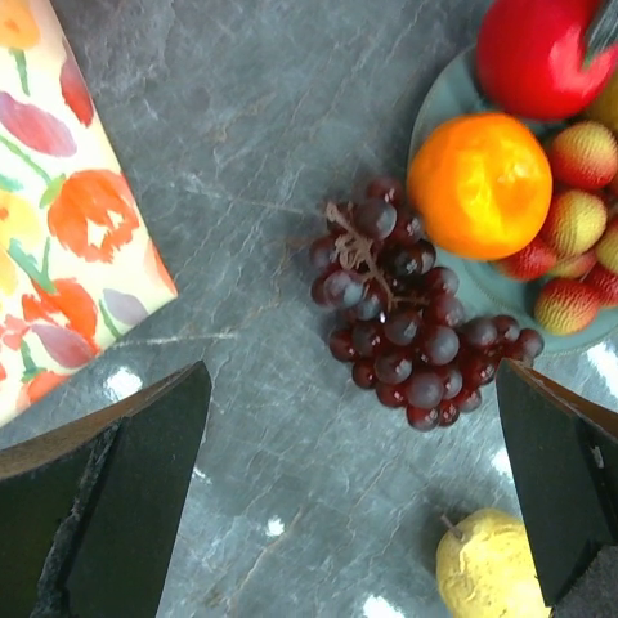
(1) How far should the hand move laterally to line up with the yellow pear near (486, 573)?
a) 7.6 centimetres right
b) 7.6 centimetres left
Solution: a
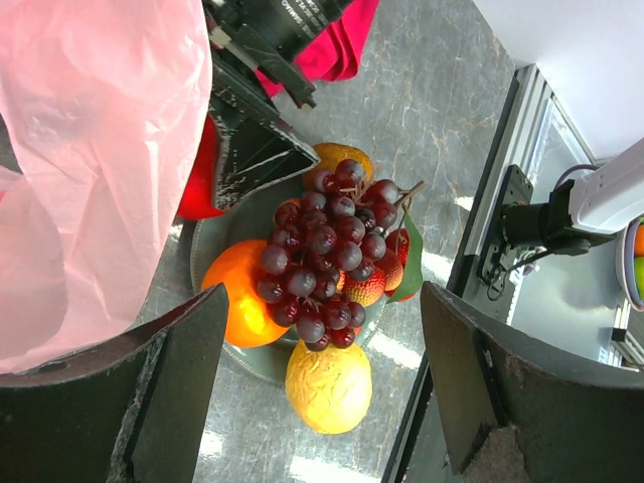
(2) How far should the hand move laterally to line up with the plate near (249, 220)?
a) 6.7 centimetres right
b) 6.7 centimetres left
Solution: b
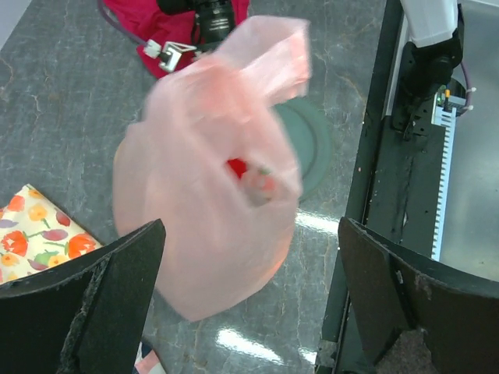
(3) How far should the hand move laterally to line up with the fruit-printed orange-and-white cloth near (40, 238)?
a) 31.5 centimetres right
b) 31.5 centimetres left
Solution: b
